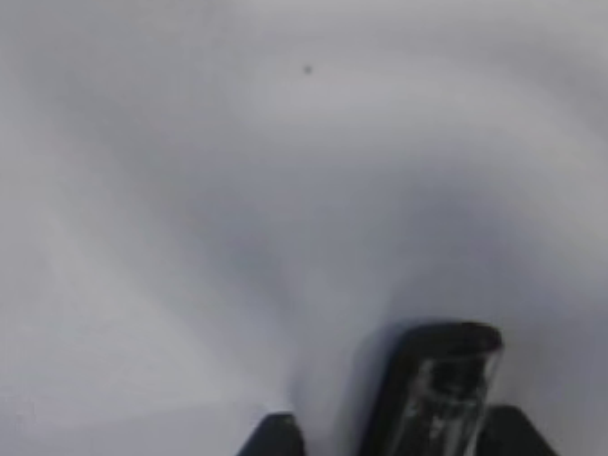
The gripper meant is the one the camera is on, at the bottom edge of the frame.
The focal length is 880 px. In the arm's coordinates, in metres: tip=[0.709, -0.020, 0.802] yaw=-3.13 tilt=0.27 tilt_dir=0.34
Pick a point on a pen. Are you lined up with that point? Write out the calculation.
Pen: at (426, 451)
Where the gripper would land: (387, 438)
Error right in the picture ≈ 0.007 m
Error up in the picture ≈ 0.004 m
Picture right, in the arm's axes = (cos(yaw), sin(yaw)) = (cos(-3.13), sin(-3.13)) = (-1.000, -0.012)
Picture up, in the arm's axes = (-sin(yaw), cos(yaw)) = (0.012, -1.000)
Move = error right · picture right + error up · picture up = 0.007 · (-1.000, -0.012) + 0.004 · (0.012, -1.000) = (-0.007, -0.004) m
Goal = tip + move = (0.709, -0.020) + (-0.007, -0.004) = (0.702, -0.024) m
Length of the move = √((-0.007)² + (-0.004)²) = 0.008 m
Lined up (within 0.02 m)? 0.008 < 0.02, so yes
